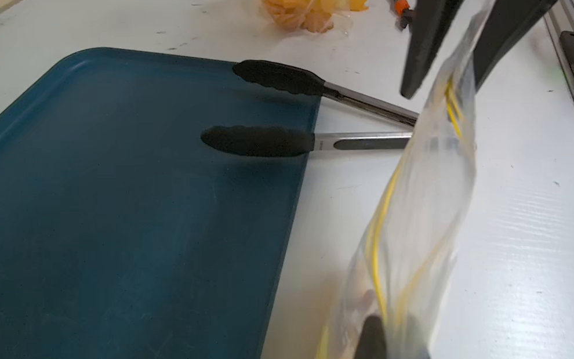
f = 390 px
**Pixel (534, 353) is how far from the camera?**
It's roughly 25.3 cm from the lens.

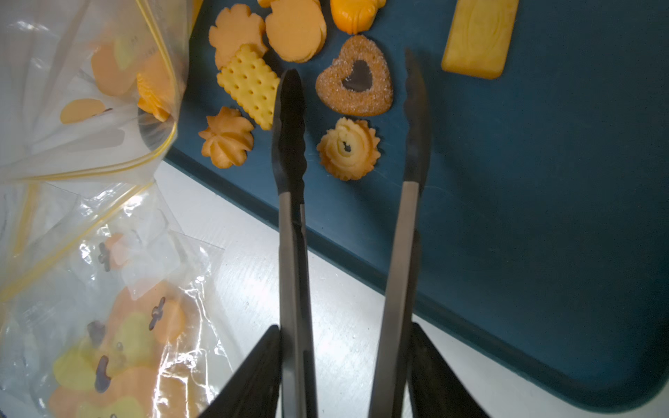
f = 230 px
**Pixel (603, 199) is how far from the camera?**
It's roughly 14.0 cm from the lens.

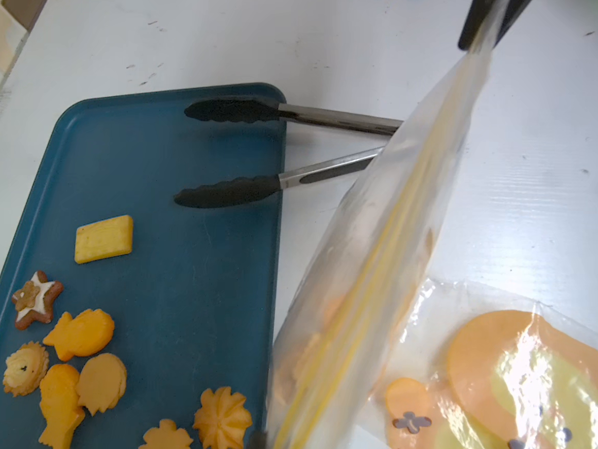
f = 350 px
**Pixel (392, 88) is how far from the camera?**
It's roughly 35.3 cm from the lens.

